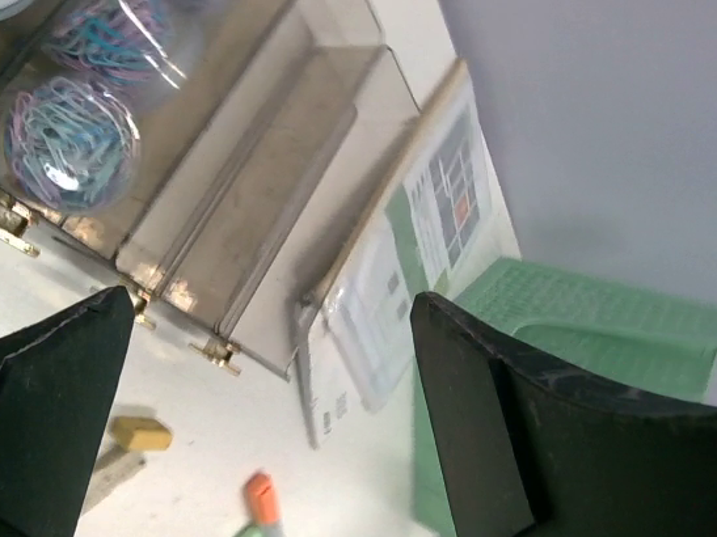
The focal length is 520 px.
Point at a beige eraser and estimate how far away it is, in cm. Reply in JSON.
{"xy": [135, 434], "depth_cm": 31.4}
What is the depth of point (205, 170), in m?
0.331
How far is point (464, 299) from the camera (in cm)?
67.7
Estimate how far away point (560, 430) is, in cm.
6.9
